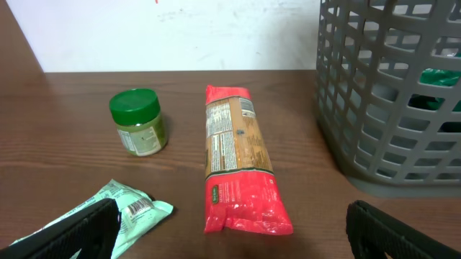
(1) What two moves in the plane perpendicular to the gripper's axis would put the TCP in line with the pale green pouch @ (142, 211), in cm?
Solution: Move the gripper 9.1cm to the left and 10.9cm down.
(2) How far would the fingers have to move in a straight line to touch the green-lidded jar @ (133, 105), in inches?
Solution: About 10.5in.
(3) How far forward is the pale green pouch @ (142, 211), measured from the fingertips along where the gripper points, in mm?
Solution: I'd say 107mm.
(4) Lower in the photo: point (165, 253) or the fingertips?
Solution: Point (165, 253) is lower in the photo.
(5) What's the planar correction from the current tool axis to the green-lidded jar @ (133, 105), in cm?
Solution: Move 13.3cm to the left and 3.7cm down.
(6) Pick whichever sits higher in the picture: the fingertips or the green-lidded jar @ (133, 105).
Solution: In the picture, the green-lidded jar @ (133, 105) appears higher than the fingertips.
